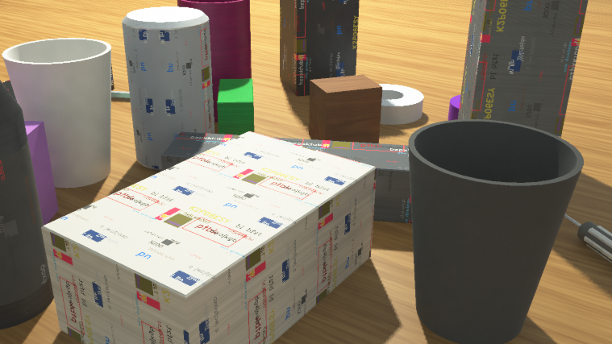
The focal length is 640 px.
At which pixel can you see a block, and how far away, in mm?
(235,106), 539 mm

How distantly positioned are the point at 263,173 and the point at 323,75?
1.146ft

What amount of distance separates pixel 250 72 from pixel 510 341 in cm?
38.7

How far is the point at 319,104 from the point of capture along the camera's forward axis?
1.858 ft

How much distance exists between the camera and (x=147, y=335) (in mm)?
292

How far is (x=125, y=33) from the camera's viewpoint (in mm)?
485

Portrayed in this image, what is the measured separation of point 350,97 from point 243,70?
12.2 centimetres

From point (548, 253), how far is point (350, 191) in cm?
10.9

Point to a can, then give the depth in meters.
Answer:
[168,77], 0.484 meters

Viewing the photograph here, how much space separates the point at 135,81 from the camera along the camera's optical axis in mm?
494

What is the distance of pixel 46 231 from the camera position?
1.028 feet

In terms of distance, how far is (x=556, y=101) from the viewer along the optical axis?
0.486 meters

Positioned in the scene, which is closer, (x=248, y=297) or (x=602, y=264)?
(x=248, y=297)

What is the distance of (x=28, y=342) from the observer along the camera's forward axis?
0.333 m

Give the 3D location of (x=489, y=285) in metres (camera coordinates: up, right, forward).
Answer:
(-0.055, 0.089, 0.313)

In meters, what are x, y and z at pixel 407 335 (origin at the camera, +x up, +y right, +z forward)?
(-0.087, 0.054, 0.343)

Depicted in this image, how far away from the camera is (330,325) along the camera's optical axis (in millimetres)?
349
